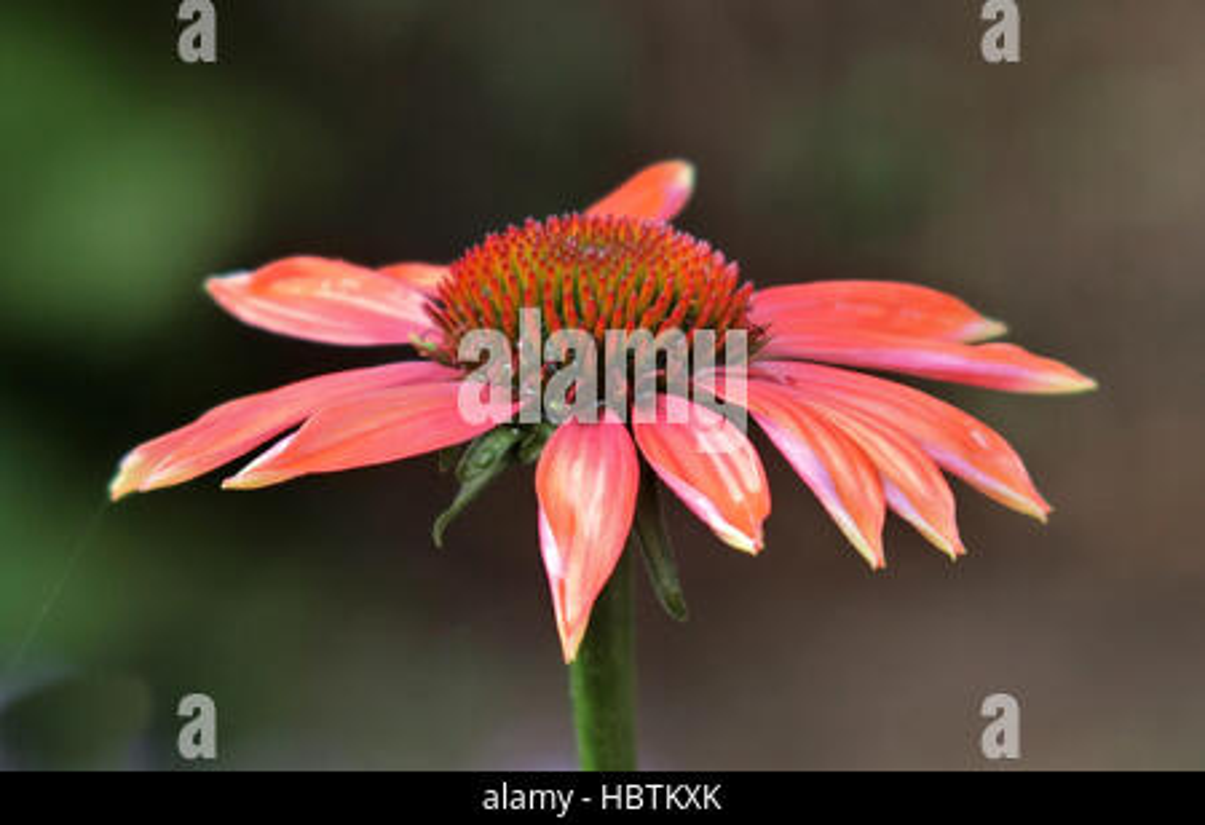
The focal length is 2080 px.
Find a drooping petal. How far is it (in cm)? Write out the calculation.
Pixel: (253, 424)
Edge pixels: (111, 483), (453, 370)
Span in the image = sqrt((453 - 111)^2 + (483 - 370)^2) = 360 px
True span ≈ 3.2 cm
Distance from the camera = focal length * true span / span in the image = 2080 * 3.2 / 360 = 18.5 cm
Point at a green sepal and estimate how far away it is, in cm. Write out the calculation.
Pixel: (657, 547)
Edge pixels: (644, 464), (676, 620)
Span in the image = sqrt((676 - 644)^2 + (620 - 464)^2) = 159 px
True span ≈ 1.3 cm
Distance from the camera = focal length * true span / span in the image = 2080 * 1.3 / 159 = 17.0 cm
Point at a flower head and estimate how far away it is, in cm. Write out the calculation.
Pixel: (609, 451)
Edge pixels: (135, 451), (1091, 387)
Span in the image = sqrt((1091 - 135)^2 + (451 - 387)^2) = 958 px
True span ≈ 8.7 cm
Distance from the camera = focal length * true span / span in the image = 2080 * 8.7 / 958 = 18.9 cm
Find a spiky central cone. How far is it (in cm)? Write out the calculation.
Pixel: (593, 282)
Edge pixels: (443, 285), (751, 285)
Span in the image = 751 - 443 = 308 px
True span ≈ 2.9 cm
Distance from the camera = focal length * true span / span in the image = 2080 * 2.9 / 308 = 19.6 cm
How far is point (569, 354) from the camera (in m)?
0.186
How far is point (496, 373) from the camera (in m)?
0.187
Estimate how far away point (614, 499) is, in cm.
16.9
